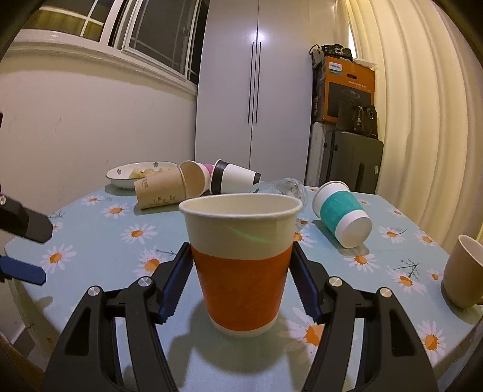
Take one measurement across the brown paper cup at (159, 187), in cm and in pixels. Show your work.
Real size ~ 5.6 cm
Opposite edges: (157, 173), (163, 205)
Apparent size = sqrt((163 - 157)**2 + (205 - 173)**2) = 33 px
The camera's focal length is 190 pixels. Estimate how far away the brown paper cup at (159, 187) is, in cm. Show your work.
Depth = focal length * real size / apparent size = 190 * 5.6 / 33 = 32.2 cm
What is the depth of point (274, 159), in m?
1.57
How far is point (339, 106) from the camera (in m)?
1.01
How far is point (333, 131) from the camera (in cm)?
106.8
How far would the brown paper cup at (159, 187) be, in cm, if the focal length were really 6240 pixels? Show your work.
Depth = focal length * real size / apparent size = 6240 * 5.6 / 33 = 1058.9 cm
